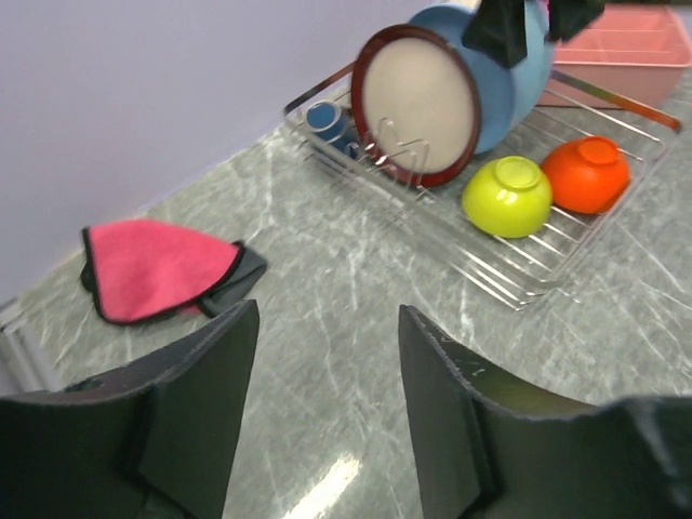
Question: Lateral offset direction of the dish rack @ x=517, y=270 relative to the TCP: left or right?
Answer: right

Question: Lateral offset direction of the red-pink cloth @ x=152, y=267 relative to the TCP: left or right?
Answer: left

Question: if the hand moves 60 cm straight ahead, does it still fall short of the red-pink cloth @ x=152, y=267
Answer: no

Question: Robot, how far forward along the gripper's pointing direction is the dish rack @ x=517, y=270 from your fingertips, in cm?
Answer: 24.4 cm

